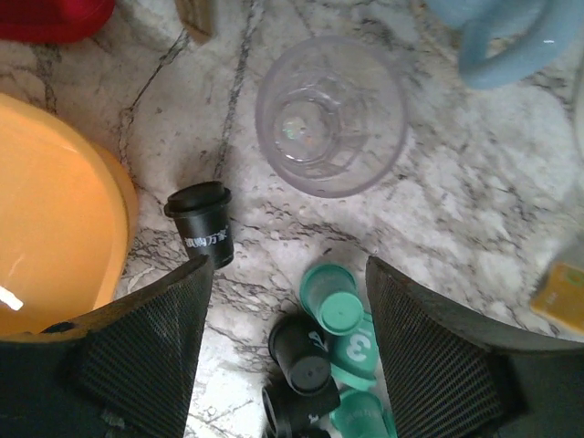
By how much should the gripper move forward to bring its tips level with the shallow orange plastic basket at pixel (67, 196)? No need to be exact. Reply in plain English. About 5 centimetres, forward only.
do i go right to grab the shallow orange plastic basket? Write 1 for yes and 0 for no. 0
